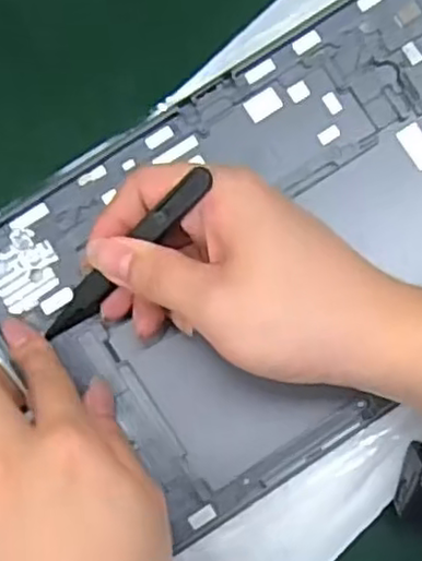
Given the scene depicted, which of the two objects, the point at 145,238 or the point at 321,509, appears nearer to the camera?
the point at 145,238

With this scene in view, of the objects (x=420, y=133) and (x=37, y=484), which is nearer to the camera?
(x=37, y=484)

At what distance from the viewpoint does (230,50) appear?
0.35 meters

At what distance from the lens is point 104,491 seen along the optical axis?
260mm

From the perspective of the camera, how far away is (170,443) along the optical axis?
0.32 meters

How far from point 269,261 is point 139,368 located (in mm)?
98

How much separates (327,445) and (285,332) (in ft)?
0.27

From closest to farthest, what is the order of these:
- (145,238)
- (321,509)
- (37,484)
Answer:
(37,484) < (145,238) < (321,509)

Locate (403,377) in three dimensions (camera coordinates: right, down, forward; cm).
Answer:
(6.9, 3.4, 25.7)

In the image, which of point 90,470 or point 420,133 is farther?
point 420,133

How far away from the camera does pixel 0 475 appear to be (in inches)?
10.24

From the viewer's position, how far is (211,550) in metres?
0.32

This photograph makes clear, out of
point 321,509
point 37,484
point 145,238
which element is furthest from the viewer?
point 321,509

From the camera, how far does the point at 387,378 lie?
25.7cm

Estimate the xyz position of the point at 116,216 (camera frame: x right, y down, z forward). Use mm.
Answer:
(-37, -24, 295)

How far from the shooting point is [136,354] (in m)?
0.33

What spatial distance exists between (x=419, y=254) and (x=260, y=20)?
0.13 meters

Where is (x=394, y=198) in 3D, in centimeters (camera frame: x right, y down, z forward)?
(8.5, -3.7, 34.3)

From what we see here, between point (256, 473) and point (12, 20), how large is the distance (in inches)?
9.21

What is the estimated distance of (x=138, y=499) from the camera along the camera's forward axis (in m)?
0.27

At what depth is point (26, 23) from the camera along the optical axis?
35.8cm

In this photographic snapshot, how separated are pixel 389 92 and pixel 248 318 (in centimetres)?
15.1

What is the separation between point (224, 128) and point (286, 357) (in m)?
0.13
